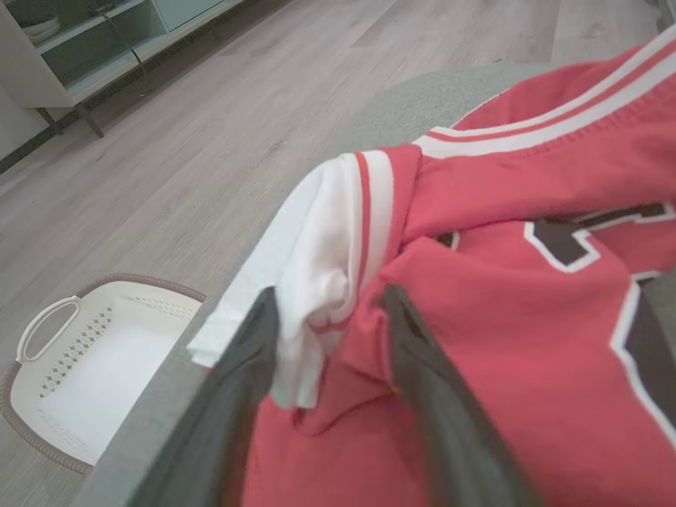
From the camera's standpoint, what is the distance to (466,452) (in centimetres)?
6.2

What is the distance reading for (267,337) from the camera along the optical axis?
87 mm

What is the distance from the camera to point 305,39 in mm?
1589

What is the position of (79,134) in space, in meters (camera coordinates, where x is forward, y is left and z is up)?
(1.413, 1.083, 0.499)

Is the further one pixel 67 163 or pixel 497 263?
pixel 67 163

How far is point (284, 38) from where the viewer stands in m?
1.67

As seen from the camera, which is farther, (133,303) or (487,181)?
(133,303)

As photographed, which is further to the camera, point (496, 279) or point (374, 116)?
point (374, 116)

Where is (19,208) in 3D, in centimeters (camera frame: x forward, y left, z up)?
(110.2, 106.4, 15.4)

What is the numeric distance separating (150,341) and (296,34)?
1644 millimetres

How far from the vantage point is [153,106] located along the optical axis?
4.704 ft

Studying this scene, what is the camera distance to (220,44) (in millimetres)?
1832

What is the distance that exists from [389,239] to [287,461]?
0.08m

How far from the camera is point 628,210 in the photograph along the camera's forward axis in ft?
0.38

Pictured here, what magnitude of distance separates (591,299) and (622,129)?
66mm

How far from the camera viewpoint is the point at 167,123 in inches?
50.66

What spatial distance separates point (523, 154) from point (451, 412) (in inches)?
4.30

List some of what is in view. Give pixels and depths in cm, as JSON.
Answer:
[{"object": "white basket", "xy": [80, 343], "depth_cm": 53.8}, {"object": "wooden floor", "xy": [162, 140], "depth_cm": 119.9}]
